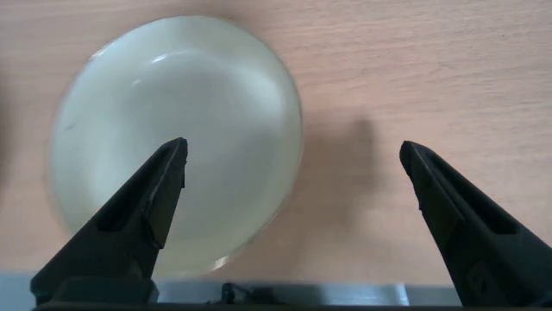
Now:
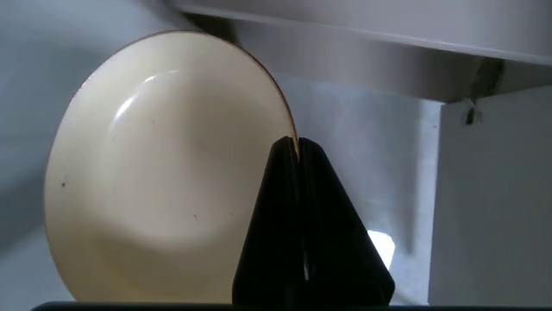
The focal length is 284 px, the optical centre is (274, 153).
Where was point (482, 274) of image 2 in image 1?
out of view
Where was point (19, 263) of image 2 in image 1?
out of view
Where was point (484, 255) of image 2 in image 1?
out of view
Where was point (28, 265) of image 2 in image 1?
out of view
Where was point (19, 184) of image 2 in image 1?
out of view
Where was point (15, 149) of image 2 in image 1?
out of view
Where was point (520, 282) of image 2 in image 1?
out of view
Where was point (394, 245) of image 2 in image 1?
out of view
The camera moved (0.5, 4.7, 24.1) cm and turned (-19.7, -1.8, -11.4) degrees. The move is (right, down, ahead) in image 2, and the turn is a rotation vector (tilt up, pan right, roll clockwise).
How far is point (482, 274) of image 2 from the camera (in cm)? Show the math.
In image 1: out of view, so can't triangulate
Depth ≈ 37.2 cm
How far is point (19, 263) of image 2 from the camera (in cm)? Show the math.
In image 1: out of view, so can't triangulate
Depth ≈ 64.5 cm
